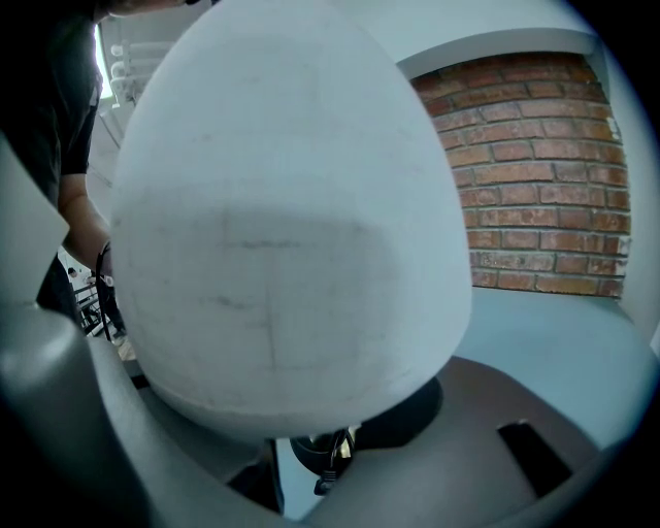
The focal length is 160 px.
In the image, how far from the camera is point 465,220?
359mm

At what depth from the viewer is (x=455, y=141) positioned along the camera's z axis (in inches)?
12.16

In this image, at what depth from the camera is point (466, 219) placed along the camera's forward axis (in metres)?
0.356

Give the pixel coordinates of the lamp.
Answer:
[290, 237]
